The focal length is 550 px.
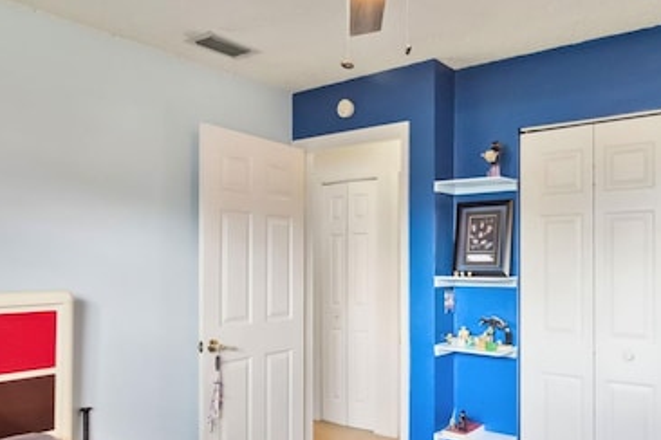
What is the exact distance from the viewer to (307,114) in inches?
141

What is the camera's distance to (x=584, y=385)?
8.22ft

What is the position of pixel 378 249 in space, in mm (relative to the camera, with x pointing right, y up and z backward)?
(405, -248, -4456)

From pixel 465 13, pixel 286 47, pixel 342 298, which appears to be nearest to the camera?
pixel 465 13

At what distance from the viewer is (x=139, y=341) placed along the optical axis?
9.12ft

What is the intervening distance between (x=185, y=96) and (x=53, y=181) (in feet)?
2.69

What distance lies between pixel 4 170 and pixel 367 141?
1.78 metres

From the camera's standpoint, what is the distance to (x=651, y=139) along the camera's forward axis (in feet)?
7.90

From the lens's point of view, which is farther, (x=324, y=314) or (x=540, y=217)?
(x=324, y=314)

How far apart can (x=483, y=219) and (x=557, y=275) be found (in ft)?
1.68

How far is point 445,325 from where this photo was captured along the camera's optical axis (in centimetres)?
299

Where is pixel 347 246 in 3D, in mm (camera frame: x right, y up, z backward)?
(164, -227, -4627)

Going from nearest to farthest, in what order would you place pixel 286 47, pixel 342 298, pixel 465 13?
pixel 465 13 → pixel 286 47 → pixel 342 298

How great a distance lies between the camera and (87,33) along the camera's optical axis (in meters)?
2.72

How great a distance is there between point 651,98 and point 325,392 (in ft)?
11.3

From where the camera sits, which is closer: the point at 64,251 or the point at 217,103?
the point at 64,251

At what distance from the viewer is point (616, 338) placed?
2427 mm

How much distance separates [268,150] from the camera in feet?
10.7

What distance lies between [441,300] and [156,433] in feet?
5.29

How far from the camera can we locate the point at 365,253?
4.52 metres

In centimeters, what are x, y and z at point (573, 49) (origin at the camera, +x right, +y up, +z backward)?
(122, 85, -271)

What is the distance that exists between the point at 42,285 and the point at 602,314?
8.21 ft

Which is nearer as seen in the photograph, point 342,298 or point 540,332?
point 540,332
